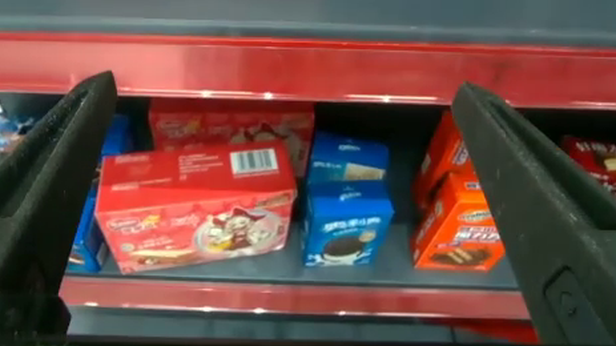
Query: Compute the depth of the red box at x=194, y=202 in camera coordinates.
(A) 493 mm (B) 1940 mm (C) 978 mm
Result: A
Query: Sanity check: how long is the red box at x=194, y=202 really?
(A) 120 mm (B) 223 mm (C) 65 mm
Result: B
